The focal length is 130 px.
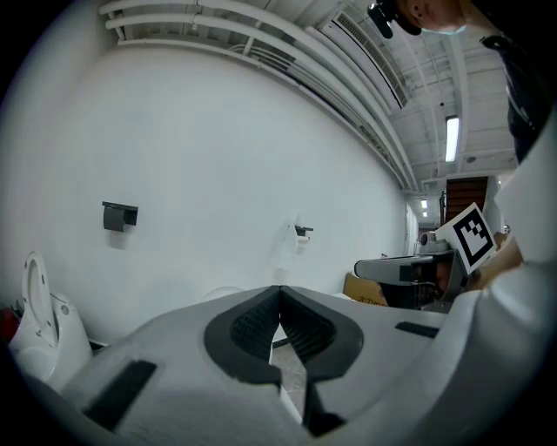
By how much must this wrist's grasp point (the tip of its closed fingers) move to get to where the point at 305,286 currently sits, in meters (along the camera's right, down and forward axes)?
(0.234, 0.517, 0.969)

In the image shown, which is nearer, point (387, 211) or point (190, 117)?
point (190, 117)

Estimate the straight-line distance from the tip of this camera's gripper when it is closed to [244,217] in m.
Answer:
0.741

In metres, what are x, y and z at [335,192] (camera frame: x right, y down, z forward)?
(0.586, -0.304, 1.270)

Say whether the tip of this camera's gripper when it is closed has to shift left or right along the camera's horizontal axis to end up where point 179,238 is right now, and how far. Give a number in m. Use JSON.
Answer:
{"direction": "left", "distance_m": 0.552}

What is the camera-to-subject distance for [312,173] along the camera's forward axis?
110.8 centimetres

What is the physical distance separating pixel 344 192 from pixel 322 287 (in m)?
1.043

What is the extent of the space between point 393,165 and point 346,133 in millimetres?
1712

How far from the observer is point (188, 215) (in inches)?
25.50

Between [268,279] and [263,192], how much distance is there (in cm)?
61.1

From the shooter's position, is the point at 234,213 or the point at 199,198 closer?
the point at 199,198

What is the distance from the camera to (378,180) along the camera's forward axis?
1.948 meters

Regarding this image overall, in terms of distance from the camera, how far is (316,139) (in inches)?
45.23

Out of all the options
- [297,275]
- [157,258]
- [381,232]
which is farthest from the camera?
[381,232]

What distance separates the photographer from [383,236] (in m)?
2.065

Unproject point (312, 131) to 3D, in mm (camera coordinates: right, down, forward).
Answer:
(340, -885, 1129)

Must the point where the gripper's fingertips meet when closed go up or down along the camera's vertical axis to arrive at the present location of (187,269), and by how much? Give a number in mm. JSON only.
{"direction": "down", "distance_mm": 221}

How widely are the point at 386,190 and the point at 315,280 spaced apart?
2.480m

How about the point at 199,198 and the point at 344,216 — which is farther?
the point at 344,216

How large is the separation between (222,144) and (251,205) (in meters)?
0.438

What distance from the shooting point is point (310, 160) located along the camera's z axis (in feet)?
3.592

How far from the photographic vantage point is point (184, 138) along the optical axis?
1.989ft

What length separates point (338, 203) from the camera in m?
1.288

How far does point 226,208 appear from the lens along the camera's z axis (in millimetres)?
756

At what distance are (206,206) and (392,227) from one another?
350.0cm

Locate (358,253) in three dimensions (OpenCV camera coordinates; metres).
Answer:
(1.037, 0.410, 1.535)

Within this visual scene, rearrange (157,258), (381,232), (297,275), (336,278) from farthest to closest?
(381,232) → (336,278) → (297,275) → (157,258)
